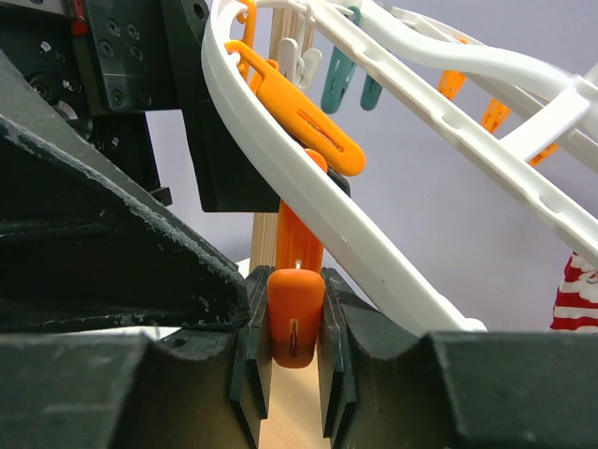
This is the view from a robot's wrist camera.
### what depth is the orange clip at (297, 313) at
0.104 m

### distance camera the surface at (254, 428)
0.097 m

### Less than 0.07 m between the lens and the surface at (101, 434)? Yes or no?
yes

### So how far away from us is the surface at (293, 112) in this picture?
0.146 m

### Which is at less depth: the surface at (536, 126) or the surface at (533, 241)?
the surface at (536, 126)

